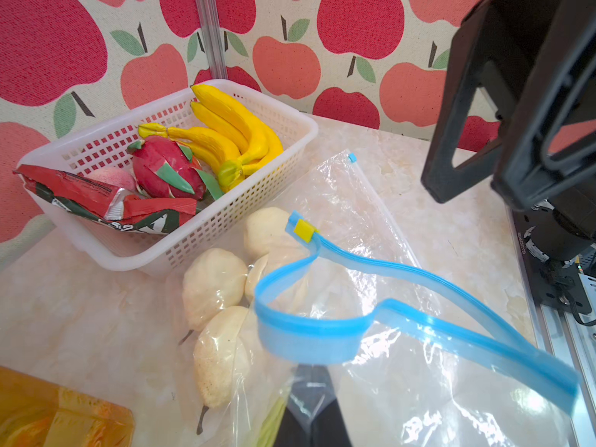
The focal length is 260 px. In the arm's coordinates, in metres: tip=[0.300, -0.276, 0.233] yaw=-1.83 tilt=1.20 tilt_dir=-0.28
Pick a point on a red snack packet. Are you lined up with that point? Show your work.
Red snack packet: at (79, 188)
Spot straight below the gripper: (306, 436)
Error right in the image ~ -0.227 m
Error up in the image ~ 0.170 m
Image right, in the arm's axes = (cos(yaw), sin(yaw)) = (cos(-1.83), sin(-1.83)) = (-0.256, -0.967)
Image up, in the arm's axes = (-sin(yaw), cos(yaw)) = (0.967, -0.256)
Move = error right * image right + error up * image up = -0.227 * (-0.256, -0.967) + 0.170 * (0.967, -0.256) = (0.223, 0.176) m
New position = tip + move = (0.300, -0.276) + (0.223, 0.176) = (0.523, -0.100) m
Distance to move = sqrt(0.223**2 + 0.176**2) = 0.284 m
Lined up (within 0.02 m)? 0.284 >= 0.02, so no
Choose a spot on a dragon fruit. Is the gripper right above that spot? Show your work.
Dragon fruit: at (168, 168)
Spot straight below the gripper: (306, 436)
Error right in the image ~ -0.203 m
Error up in the image ~ 0.280 m
Image right, in the arm's axes = (cos(yaw), sin(yaw)) = (cos(-1.83), sin(-1.83)) = (-0.256, -0.967)
Image up, in the arm's axes = (-sin(yaw), cos(yaw)) = (0.967, -0.256)
Move = error right * image right + error up * image up = -0.203 * (-0.256, -0.967) + 0.280 * (0.967, -0.256) = (0.323, 0.125) m
New position = tip + move = (0.300, -0.276) + (0.323, 0.125) = (0.623, -0.151) m
Distance to move = sqrt(0.323**2 + 0.125**2) = 0.346 m
Lined up (within 0.02 m)? 0.346 >= 0.02, so no
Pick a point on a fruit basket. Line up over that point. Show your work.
Fruit basket: at (307, 131)
Spot straight below the gripper: (306, 436)
Error right in the image ~ -0.002 m
Error up in the image ~ 0.376 m
Image right, in the arm's axes = (cos(yaw), sin(yaw)) = (cos(-1.83), sin(-1.83)) = (-0.256, -0.967)
Image up, in the arm's axes = (-sin(yaw), cos(yaw)) = (0.967, -0.256)
Move = error right * image right + error up * image up = -0.002 * (-0.256, -0.967) + 0.376 * (0.967, -0.256) = (0.364, -0.094) m
New position = tip + move = (0.300, -0.276) + (0.364, -0.094) = (0.664, -0.370) m
Distance to move = sqrt(0.364**2 + (-0.094)**2) = 0.376 m
Lined up before moving (within 0.02 m)? 0.376 >= 0.02, so no
